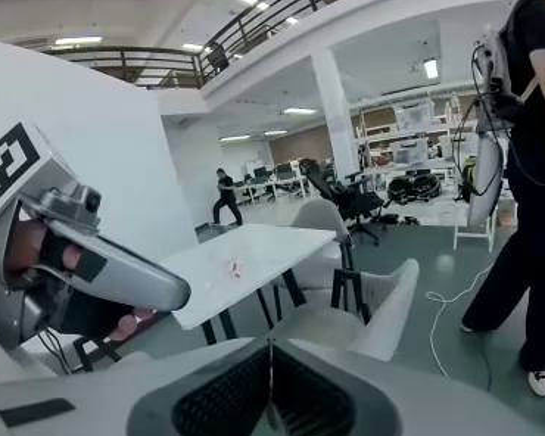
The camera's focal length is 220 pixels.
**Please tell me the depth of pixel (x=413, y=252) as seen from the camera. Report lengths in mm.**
Looks like 1353 mm.

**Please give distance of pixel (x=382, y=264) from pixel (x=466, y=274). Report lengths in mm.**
516 mm or so.

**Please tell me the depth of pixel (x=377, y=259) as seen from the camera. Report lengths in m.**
Close to 1.385 m.

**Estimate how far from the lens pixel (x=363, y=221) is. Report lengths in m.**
About 1.995 m from the camera.

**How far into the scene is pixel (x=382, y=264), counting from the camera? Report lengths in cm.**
132.3 cm.

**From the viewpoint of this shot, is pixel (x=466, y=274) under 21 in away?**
no

